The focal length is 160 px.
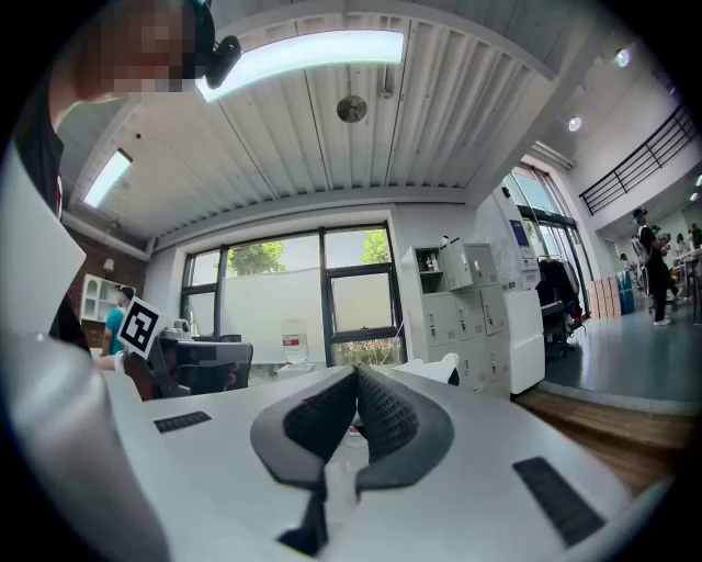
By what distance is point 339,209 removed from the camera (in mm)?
2125

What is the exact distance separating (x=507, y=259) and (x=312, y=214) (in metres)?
2.538

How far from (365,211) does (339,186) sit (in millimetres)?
496

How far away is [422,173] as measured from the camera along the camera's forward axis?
6.154 ft

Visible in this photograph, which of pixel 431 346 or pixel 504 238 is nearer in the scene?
pixel 431 346

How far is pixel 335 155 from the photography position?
1.559 metres

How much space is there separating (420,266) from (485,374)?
1.267 m

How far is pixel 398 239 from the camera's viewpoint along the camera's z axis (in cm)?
203.2

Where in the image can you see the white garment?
(433,372)

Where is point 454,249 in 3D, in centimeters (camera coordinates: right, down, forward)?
(89.4, -30.7, 132.8)

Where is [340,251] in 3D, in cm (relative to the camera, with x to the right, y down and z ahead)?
(-18.7, -46.4, 235.3)

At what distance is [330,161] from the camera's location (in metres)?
1.642

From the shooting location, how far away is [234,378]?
203mm

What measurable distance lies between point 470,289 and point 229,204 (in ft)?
10.574

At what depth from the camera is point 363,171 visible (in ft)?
5.999

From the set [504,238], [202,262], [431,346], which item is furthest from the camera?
[202,262]

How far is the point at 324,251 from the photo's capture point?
7.533ft

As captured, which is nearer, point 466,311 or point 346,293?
point 466,311
